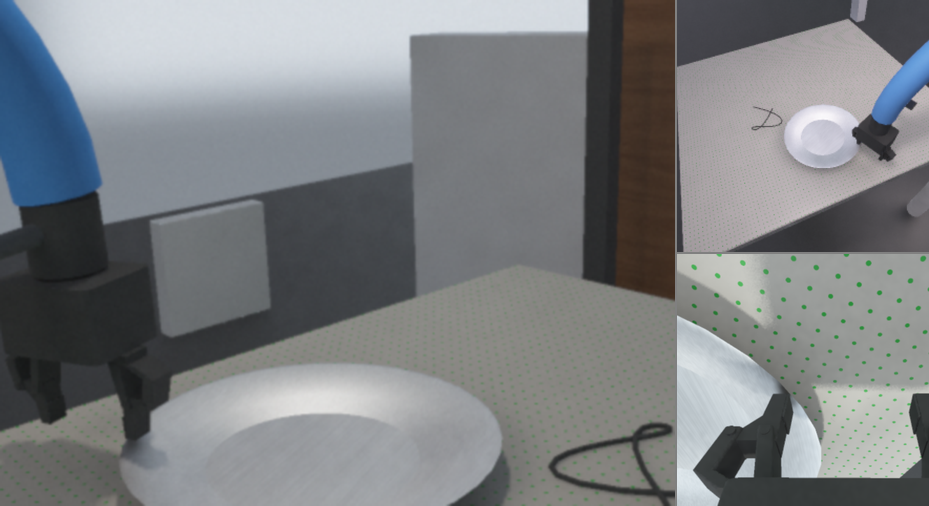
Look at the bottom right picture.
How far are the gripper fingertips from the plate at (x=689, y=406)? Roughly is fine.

4 in.

